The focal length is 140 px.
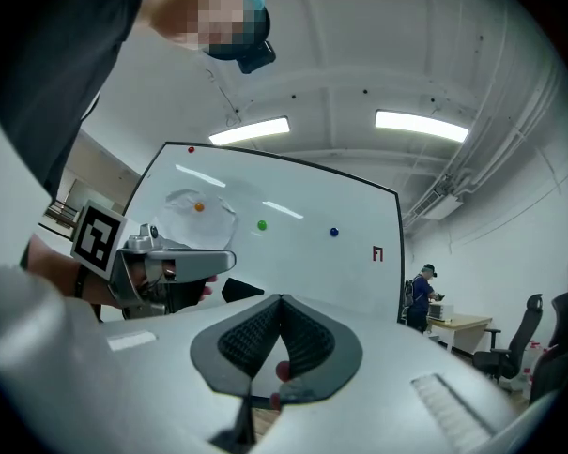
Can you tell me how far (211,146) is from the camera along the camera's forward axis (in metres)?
0.551

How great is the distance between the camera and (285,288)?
40.5 cm

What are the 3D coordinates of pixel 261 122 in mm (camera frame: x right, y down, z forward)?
(-262, -1235, 1438)

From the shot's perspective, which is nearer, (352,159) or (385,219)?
(385,219)

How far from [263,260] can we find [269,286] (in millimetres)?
82

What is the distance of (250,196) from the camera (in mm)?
491

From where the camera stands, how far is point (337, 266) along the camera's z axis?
0.444 m

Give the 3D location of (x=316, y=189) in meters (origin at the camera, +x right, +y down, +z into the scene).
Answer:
(0.127, -0.144, 0.532)

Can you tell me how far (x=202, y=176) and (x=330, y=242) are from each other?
1.776ft

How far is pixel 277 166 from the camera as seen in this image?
1.796ft

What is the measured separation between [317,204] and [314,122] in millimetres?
2223

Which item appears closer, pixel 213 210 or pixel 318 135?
pixel 213 210

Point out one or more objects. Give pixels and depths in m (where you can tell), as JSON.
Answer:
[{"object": "person", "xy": [418, 294]}, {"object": "red magnet", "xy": [191, 150], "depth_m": 0.532}]

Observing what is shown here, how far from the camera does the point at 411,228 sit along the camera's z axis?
10.639 feet

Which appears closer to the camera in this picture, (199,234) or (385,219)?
(199,234)

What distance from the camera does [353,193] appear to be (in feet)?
1.803

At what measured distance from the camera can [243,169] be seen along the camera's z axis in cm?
52.7

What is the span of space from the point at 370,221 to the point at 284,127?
1.513 meters
